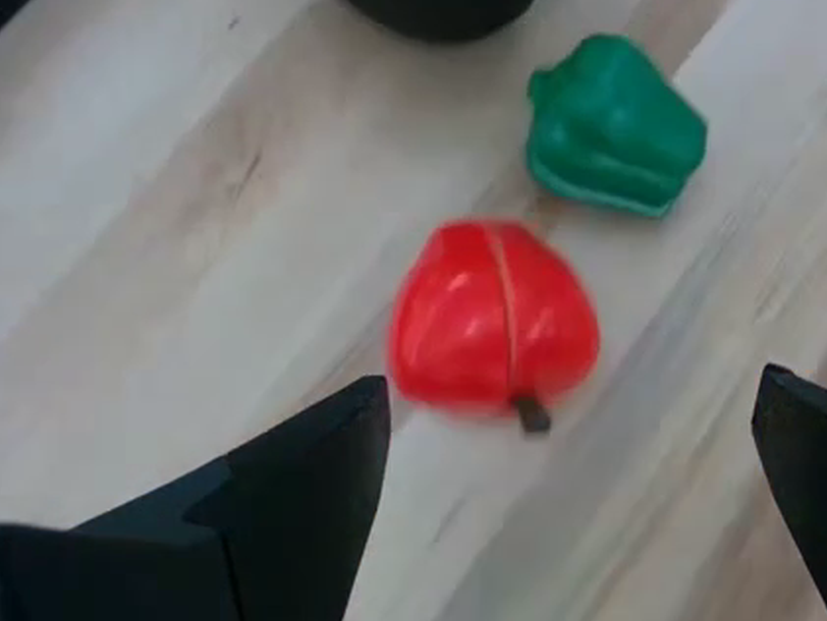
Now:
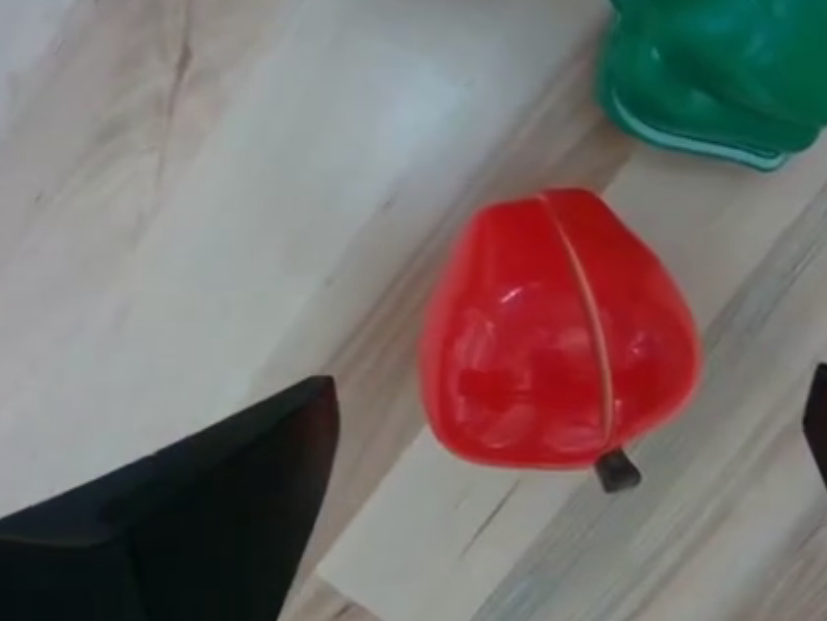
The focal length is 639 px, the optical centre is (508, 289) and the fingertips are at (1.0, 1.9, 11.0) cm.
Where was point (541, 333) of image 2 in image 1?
[470, 306]
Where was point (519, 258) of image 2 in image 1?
[459, 261]
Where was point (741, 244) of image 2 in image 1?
[653, 284]
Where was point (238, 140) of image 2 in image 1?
[283, 214]
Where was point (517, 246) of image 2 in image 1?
[459, 253]
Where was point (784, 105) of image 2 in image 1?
[650, 159]
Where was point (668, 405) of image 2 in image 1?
[574, 373]
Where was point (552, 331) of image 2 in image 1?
[480, 311]
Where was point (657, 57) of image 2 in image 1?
[560, 129]
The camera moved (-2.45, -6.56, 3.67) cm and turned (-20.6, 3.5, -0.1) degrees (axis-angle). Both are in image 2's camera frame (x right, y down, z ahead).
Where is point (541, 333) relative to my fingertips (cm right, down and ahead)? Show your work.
Same point in image 1: (470, 306)
Lens distortion: small
With the camera's turn undone = (470, 306) rotated by (20.6, -3.5, 0.1) degrees = (427, 67)
Disparity in y = 67 - 333 = -266 px
Pixels from centre = 67 - 289 = -222 px
Depth = (focal length · move down - pixels from centre · move ahead) / disparity = (639 · (-6.56) - (-222) · 3.67) / (-266) = (-4191.84 - (-814.74)) / (-266) = -3377.1 / (-266) = 12.7 cm
Right of the camera = (x - centre x) · depth / focal length = (541 - 508) · 12.7 / 639 = 0.7 cm
Down from the camera = (y - centre y) · depth / focal length = (333 - 289) · 12.7 / 639 = 0.9 cm
From the fingertips = (right, down, depth) - fingertips = (0.7, 0.9, 12.7) - (1.0, 1.9, 11.0) = (-0.3, -1.0, 1.7) cm
Would the fingertips close on that exact spot? no
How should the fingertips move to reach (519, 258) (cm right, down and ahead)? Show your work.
Same point in image 1: (459, 261)
Lens distortion: small
With the camera's turn undone = (459, 261) rotated by (20.6, -3.5, 0.1) degrees = (413, 15)
Disparity in y = 15 - 258 = -243 px
Pixels from centre = 15 - 289 = -274 px
Depth = (focal length · move down - pixels from centre · move ahead) / disparity = (639 · (-6.56) - (-274) · 3.67) / (-243) = (-4191.84 - (-1005.58)) / (-243) = -3186.26 / (-243) = 13.1 cm
Right of the camera = (x - centre x) · depth / focal length = (519 - 508) · 13.1 / 639 = 0.2 cm
Down from the camera = (y - centre y) · depth / focal length = (258 - 289) · 13.1 / 639 = -0.6 cm
From the fingertips = (right, down, depth) - fingertips = (0.2, -0.6, 13.1) - (1.0, 1.9, 11.0) = (-0.8, -2.5, 2.1) cm
Would the fingertips close on that exact spot? no
